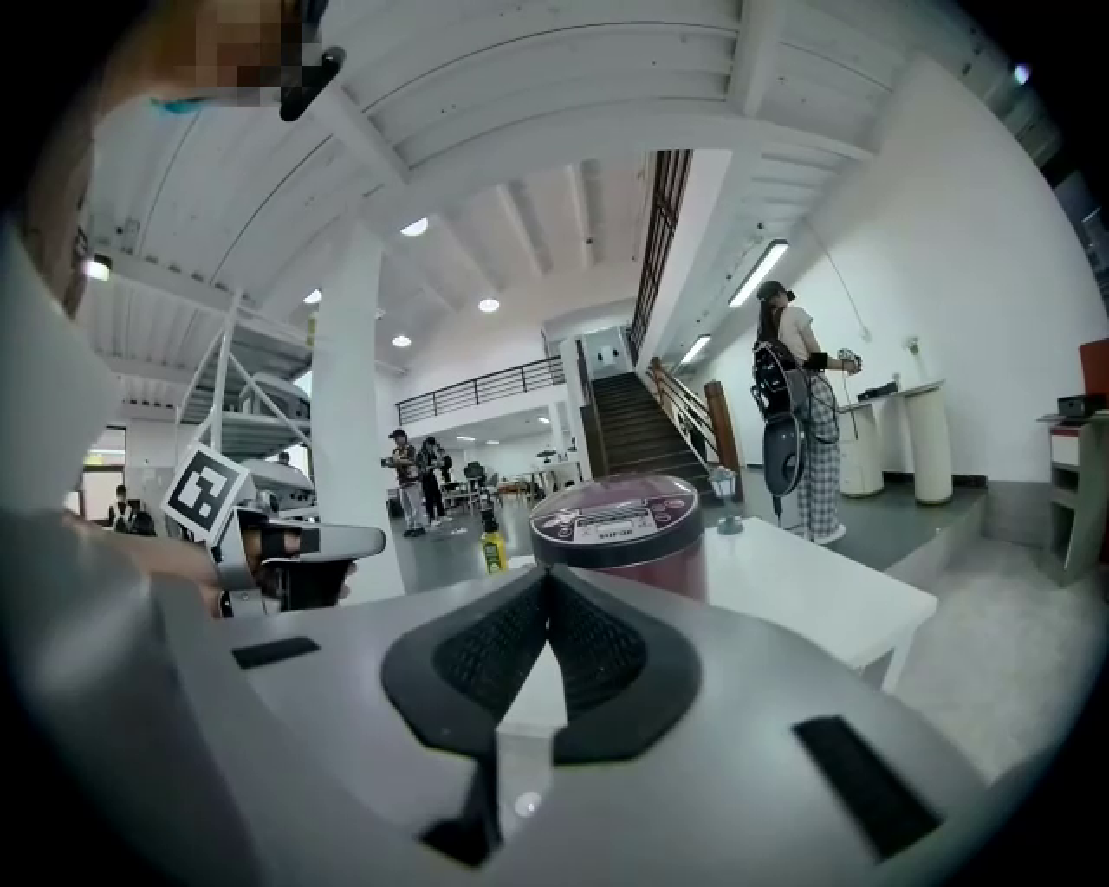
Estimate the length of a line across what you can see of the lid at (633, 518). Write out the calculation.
True size ≈ 19.2 cm
Edge pixels: (532, 536), (696, 508)
Size in the image = sqrt((696 - 532)^2 + (536 - 508)^2) = 166 px
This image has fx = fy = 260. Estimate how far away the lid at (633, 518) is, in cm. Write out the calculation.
Depth = focal length * true size / size in the image = 260 * 19.2 / 166 = 30.1 cm
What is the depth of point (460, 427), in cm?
746.2
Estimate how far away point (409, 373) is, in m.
7.990
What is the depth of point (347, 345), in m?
1.054
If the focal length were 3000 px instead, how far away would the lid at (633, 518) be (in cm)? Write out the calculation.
Depth = focal length * true size / size in the image = 3000 * 19.2 / 166 = 347.0 cm
